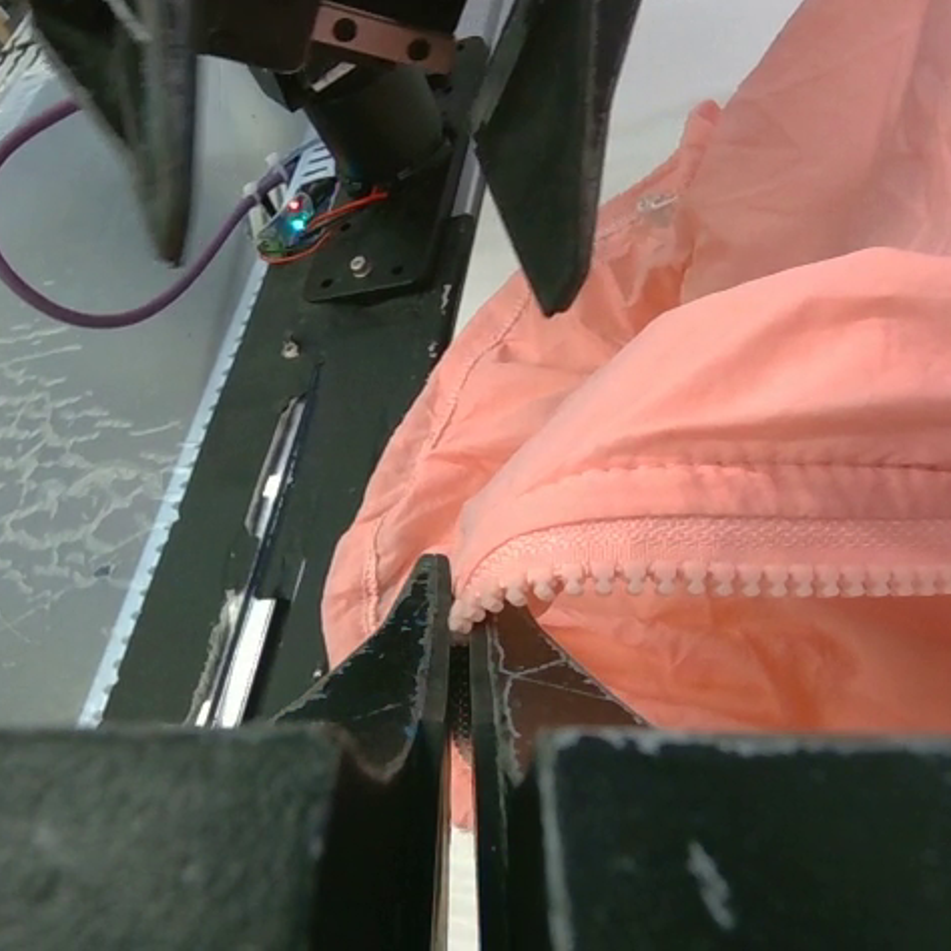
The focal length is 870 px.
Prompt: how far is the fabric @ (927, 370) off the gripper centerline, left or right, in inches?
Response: right 2.1 inches

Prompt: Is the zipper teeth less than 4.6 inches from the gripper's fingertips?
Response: yes

